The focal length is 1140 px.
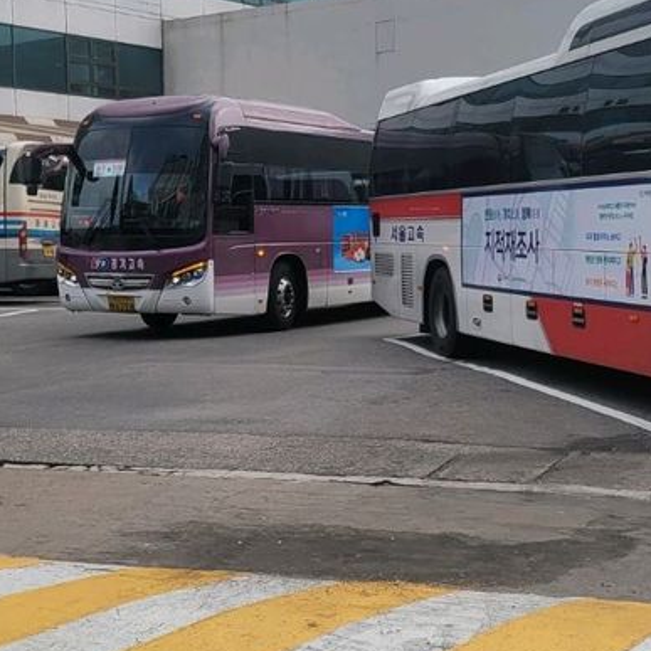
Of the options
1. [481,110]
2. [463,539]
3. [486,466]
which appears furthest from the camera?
[481,110]

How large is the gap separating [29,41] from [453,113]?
27197 mm

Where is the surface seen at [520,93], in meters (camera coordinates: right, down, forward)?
(2.00, -2.38, 11.74)

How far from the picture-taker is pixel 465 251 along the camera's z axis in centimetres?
1332

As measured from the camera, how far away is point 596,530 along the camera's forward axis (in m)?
6.31

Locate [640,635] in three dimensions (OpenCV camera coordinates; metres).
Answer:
(1.24, 1.22, 4.43)

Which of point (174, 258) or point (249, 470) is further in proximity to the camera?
point (174, 258)

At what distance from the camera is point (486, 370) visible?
12730mm

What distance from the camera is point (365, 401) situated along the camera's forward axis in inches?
427

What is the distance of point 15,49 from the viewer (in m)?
37.2

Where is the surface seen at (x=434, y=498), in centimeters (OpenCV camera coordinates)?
(70, 110, 724)

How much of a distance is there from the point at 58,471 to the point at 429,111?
7599 mm

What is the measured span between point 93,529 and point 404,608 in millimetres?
2580

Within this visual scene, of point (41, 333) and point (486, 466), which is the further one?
point (41, 333)

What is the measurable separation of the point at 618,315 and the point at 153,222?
857 centimetres

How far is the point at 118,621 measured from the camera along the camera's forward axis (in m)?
4.75

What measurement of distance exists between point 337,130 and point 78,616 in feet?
50.8

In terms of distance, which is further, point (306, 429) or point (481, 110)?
point (481, 110)

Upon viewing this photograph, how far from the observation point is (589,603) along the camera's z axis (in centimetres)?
492

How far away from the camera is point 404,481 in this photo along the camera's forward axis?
7766 millimetres

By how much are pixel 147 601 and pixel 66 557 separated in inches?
49.4

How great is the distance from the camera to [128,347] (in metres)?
15.8

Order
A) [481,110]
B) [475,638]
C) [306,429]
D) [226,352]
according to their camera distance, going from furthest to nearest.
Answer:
[226,352]
[481,110]
[306,429]
[475,638]
